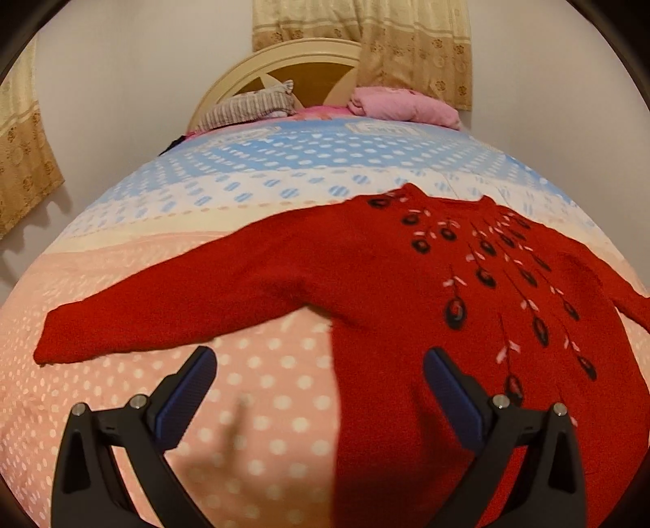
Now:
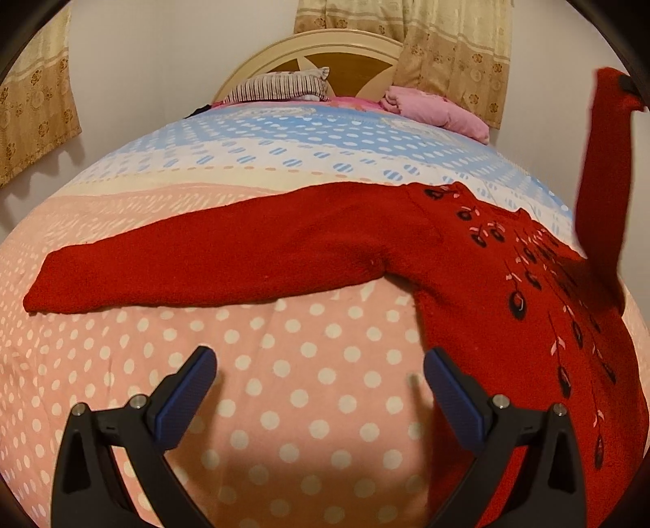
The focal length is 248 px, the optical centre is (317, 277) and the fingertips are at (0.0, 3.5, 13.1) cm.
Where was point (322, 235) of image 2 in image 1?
[256, 272]
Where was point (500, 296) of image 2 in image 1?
[433, 307]
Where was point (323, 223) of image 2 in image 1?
[259, 260]
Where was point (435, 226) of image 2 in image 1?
[370, 241]
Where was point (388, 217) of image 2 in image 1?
[321, 242]
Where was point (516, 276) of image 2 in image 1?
[460, 279]
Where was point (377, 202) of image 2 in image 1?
[314, 227]
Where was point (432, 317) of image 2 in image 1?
[345, 342]
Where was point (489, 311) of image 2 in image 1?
[415, 327]
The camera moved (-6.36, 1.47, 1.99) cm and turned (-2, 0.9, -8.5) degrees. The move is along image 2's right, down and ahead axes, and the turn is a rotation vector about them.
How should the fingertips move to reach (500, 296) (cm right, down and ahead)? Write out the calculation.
Same point in image 1: (433, 307)
Lens distortion: too large to triangulate
Depth by eye ≈ 15.8 cm
Right of the camera ≈ 14.7 cm
Down from the camera ≈ 1.5 cm
From the fingertips = (right, down, depth) - fingertips = (14.7, 1.5, 15.8) - (0.0, 3.5, 13.1) = (14.7, -2.0, 2.7) cm
Would the fingertips close on that exact spot? no
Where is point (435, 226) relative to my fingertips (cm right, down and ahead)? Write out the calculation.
Same point in image 1: (370, 241)
Lens distortion: too large to triangulate
Depth by eye ≈ 22.9 cm
Right of the camera ≈ 12.1 cm
Down from the camera ≈ -5.2 cm
From the fingertips = (right, down, depth) - fingertips = (12.1, -5.2, 22.9) - (0.0, 3.5, 13.1) = (12.1, -8.7, 9.8) cm
Would the fingertips close on that exact spot? no
